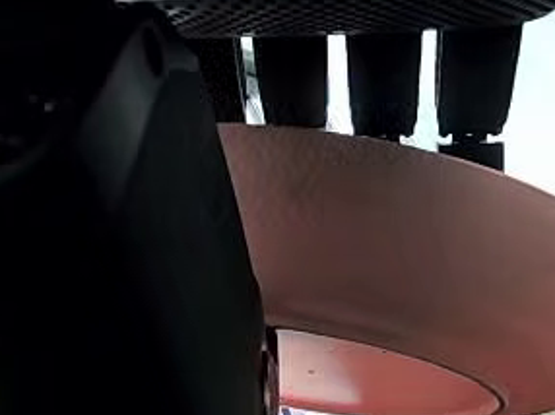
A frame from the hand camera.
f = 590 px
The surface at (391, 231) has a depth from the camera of 94mm.
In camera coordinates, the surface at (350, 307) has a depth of 95mm.
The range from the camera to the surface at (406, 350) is 99mm.
